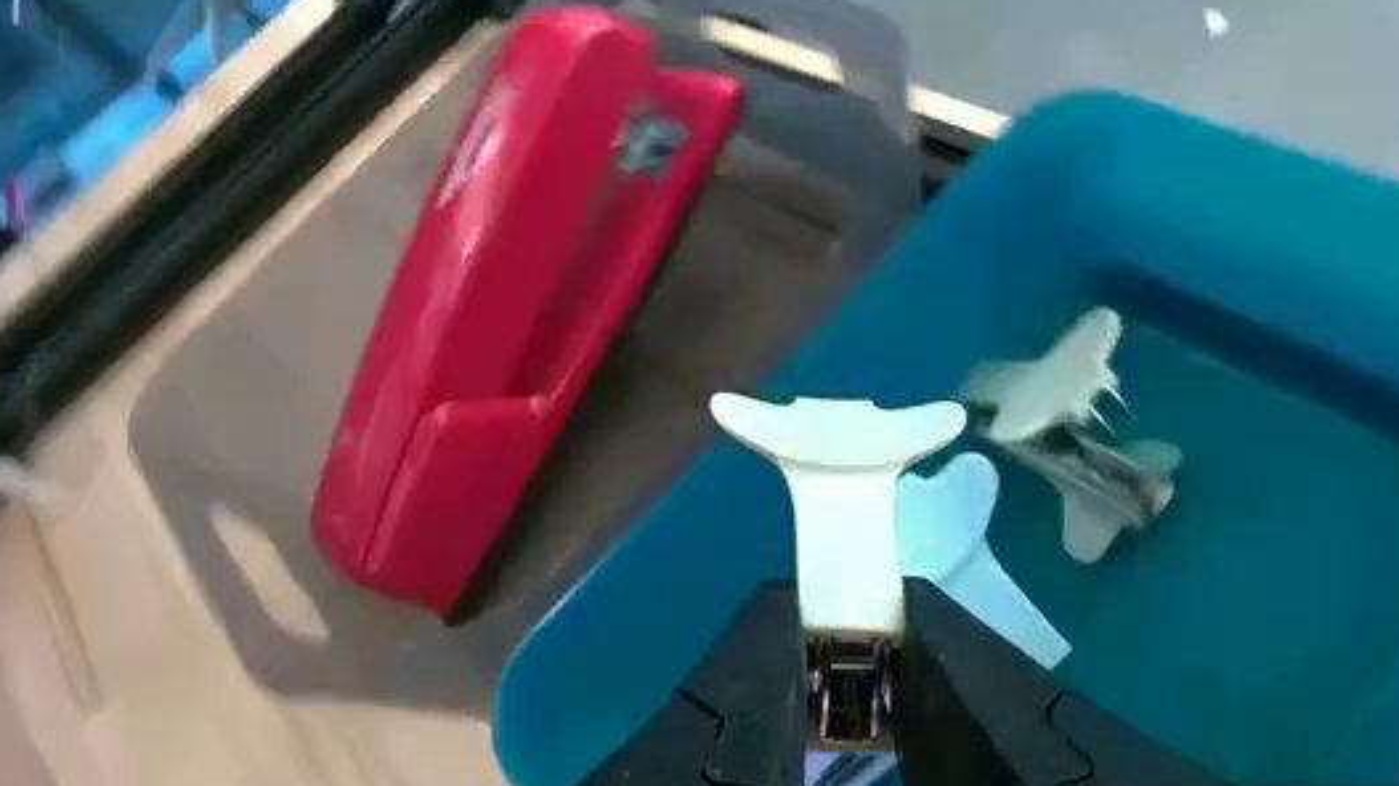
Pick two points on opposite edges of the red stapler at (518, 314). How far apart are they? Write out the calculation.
Real size ≈ 5.8 cm
Edges: (406, 253), (599, 358)
Size in the image = √((599 − 406)² + (358 − 253)²) = 220 px
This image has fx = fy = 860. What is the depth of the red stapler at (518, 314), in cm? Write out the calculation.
Depth = focal length × real size / size in the image = 860 × 5.8 / 220 = 22.7 cm
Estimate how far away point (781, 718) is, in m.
0.069
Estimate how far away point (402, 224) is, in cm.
37.9
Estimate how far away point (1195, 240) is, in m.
0.191
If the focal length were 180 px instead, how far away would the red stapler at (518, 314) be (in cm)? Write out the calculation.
Depth = focal length × real size / size in the image = 180 × 5.8 / 220 = 4.7 cm
